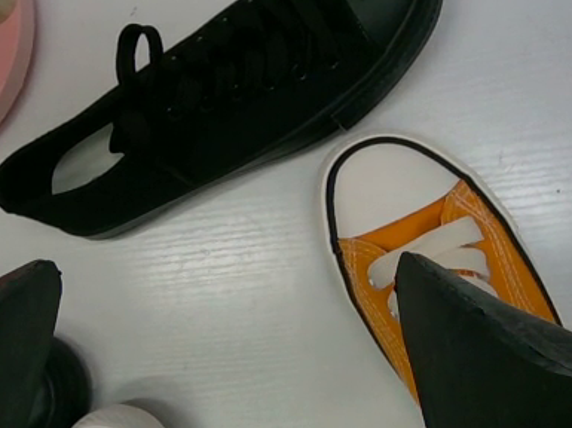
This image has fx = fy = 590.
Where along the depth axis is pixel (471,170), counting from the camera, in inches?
12.3 inches
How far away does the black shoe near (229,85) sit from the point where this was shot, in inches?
10.8 inches
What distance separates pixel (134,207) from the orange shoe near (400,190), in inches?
5.4 inches
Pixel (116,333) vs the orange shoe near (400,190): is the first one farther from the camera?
yes
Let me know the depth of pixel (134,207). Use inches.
12.1 inches
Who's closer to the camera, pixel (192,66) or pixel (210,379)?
pixel (192,66)
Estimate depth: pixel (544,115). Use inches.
12.2 inches
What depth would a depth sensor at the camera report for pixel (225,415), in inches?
12.9 inches
